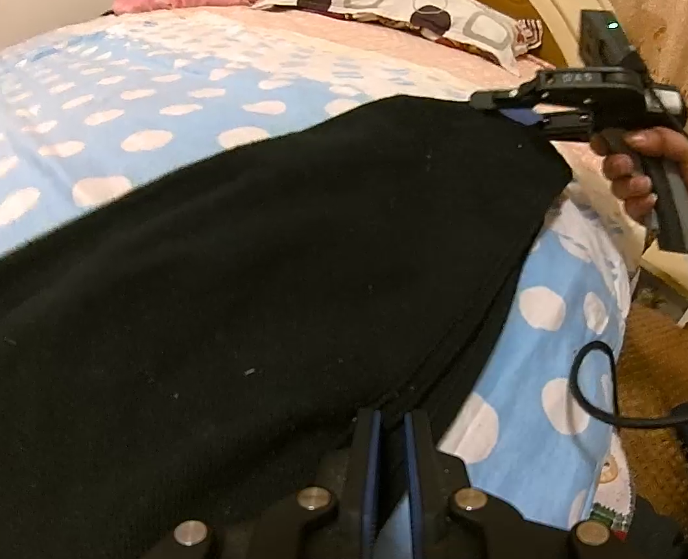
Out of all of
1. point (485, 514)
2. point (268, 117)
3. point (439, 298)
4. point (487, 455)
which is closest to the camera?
point (485, 514)

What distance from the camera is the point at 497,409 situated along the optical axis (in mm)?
149

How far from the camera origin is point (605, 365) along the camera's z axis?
196 mm

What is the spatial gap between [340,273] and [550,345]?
0.115 metres

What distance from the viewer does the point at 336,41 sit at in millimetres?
546

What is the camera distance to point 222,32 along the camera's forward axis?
0.530 metres

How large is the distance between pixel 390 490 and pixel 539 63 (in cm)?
97.0

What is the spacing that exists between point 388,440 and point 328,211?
0.326ft

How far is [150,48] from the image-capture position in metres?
0.427

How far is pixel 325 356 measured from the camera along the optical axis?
0.424ft

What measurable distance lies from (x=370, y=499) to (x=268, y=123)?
0.230m

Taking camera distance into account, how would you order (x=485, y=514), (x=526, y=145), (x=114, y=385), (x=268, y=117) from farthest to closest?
(x=526, y=145) → (x=268, y=117) → (x=114, y=385) → (x=485, y=514)

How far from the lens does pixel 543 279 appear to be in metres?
0.211

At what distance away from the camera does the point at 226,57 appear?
0.390 meters

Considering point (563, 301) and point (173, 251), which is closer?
point (173, 251)

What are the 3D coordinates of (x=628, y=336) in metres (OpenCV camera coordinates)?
(0.398, 0.072, 0.449)

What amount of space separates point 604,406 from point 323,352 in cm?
16.0

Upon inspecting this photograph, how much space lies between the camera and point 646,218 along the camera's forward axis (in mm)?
245

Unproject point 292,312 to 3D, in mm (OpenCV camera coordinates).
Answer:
(-18, 11, 138)

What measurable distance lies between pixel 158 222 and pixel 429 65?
48.3 centimetres

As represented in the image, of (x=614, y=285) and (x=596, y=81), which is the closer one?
(x=596, y=81)

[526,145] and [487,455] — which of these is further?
[526,145]

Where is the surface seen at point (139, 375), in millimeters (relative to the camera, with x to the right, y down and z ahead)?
(-64, 28, 108)
